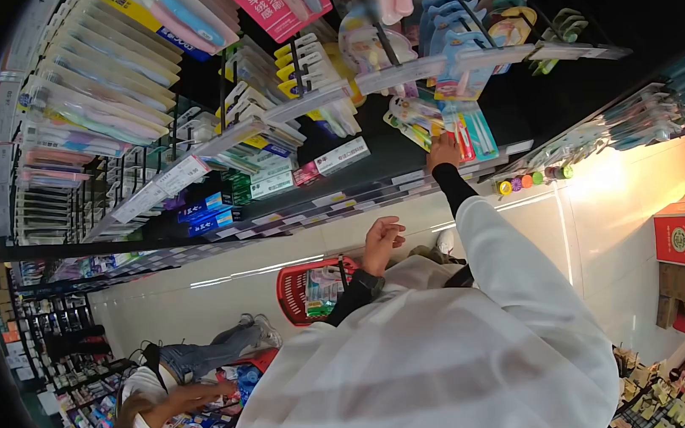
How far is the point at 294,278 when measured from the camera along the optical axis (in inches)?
54.26

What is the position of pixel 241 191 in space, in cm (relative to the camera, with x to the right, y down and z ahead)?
(-32.1, -7.1, 78.3)

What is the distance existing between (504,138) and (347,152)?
457 mm

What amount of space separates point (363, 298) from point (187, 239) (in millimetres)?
765

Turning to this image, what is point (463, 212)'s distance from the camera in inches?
15.81

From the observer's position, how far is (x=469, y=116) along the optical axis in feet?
2.131

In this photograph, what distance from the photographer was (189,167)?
31.7 centimetres

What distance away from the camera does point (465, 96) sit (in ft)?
1.345

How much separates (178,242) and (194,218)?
0.206 m

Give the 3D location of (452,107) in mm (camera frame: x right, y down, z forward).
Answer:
(307, -308, 655)

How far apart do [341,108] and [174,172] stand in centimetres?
27.4

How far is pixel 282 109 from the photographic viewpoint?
10.46 inches

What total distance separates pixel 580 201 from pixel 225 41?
2.095 m

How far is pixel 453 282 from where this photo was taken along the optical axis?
0.463 metres

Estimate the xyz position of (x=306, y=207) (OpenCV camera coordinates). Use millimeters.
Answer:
(-111, -20, 803)

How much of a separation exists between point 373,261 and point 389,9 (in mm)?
424

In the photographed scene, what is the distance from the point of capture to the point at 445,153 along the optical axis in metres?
0.584

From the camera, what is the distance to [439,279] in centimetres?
48.4
